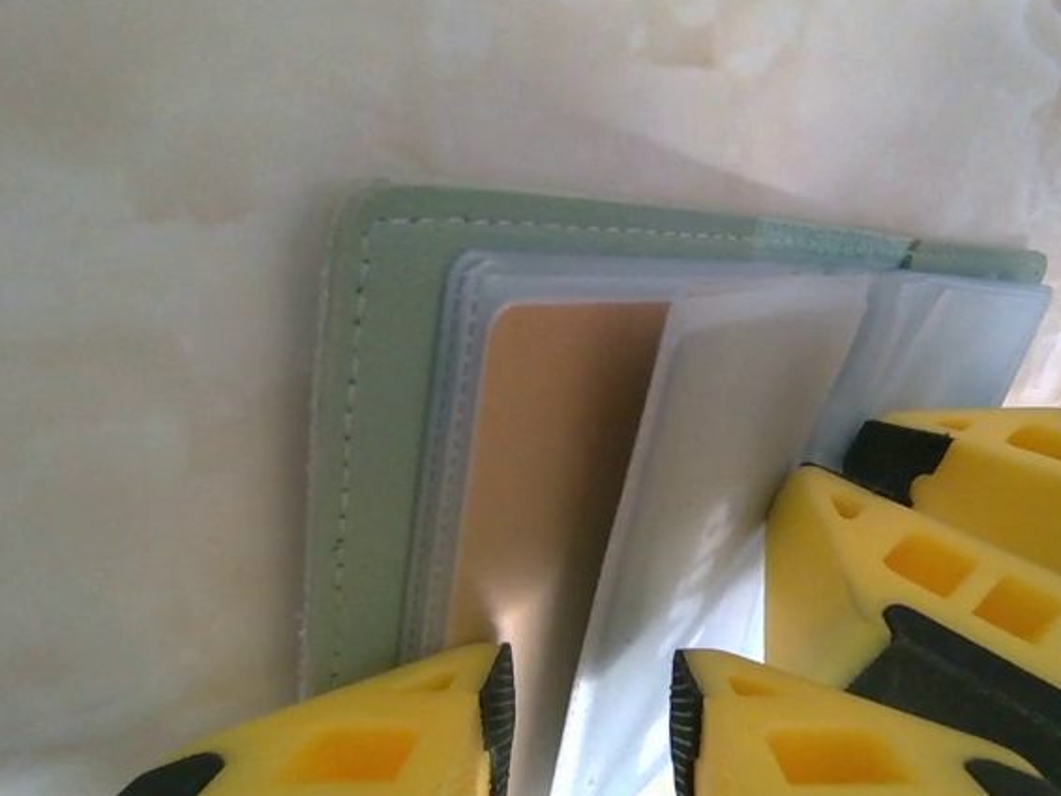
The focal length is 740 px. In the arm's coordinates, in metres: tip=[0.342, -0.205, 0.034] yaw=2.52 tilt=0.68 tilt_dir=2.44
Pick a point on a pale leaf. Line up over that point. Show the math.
Pale leaf: pixel (732, 435)
Where the gripper would land: (544, 632)
Offset right in the image ≈ 0.032 m
Offset up in the image ≈ 0.021 m
Image right, in the arm's axes = (cos(yaw), sin(yaw)) = (cos(2.52), sin(2.52)) = (-0.813, 0.582)
Image up, in the arm's axes = (-sin(yaw), cos(yaw)) = (-0.582, -0.813)
Move = offset right × image right + offset up × image up = 0.032 × (-0.813, 0.582) + 0.021 × (-0.582, -0.813) = (-0.038, 0.002) m
New position = tip + move = (0.342, -0.205) + (-0.038, 0.002) = (0.304, -0.203) m
Length of the move = √((-0.038)² + 0.002²) = 0.038 m
Lined up before moving (within 0.02 m)? 0.038 ≥ 0.02, so no
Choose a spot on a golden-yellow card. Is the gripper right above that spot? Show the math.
Golden-yellow card: pixel (553, 465)
Where the gripper would land: (544, 632)
Offset right in the image ≈ 0.002 m
Offset up in the image ≈ 0.027 m
Image right, in the arm's axes = (cos(yaw), sin(yaw)) = (cos(2.52), sin(2.52)) = (-0.813, 0.582)
Image up, in the arm's axes = (-sin(yaw), cos(yaw)) = (-0.582, -0.813)
Move = offset right × image right + offset up × image up = 0.002 × (-0.813, 0.582) + 0.027 × (-0.582, -0.813) = (-0.017, -0.021) m
New position = tip + move = (0.342, -0.205) + (-0.017, -0.021) = (0.325, -0.226) m
Length of the move = √((-0.017)² + (-0.021)²) = 0.027 m
Lined up (within 0.02 m)? 0.027 ≥ 0.02, so no
